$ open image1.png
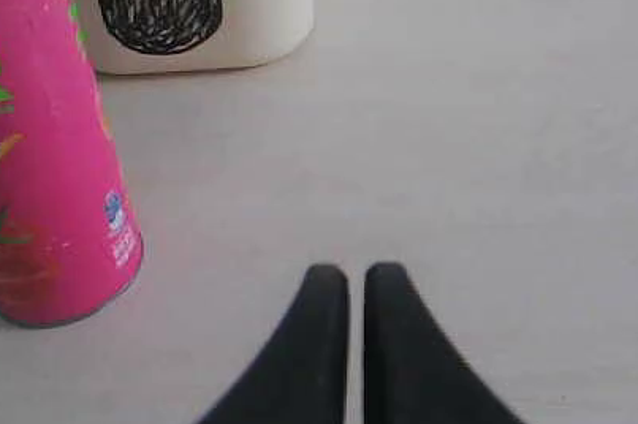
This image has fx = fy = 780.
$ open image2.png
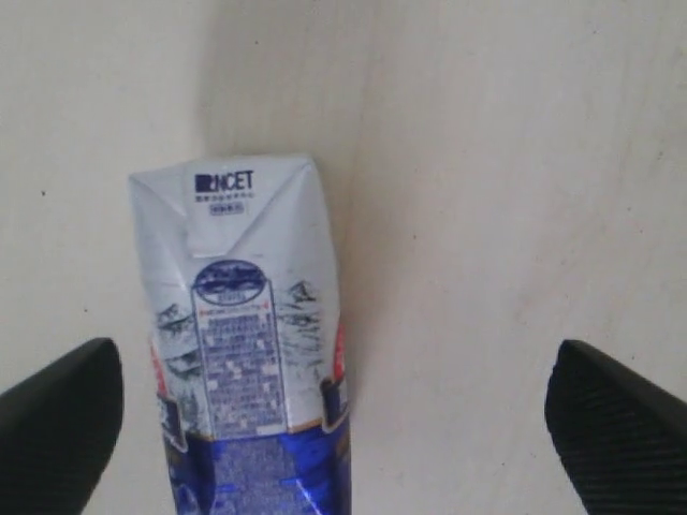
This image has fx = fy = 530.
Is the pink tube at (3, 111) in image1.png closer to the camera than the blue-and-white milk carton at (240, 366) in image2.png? No
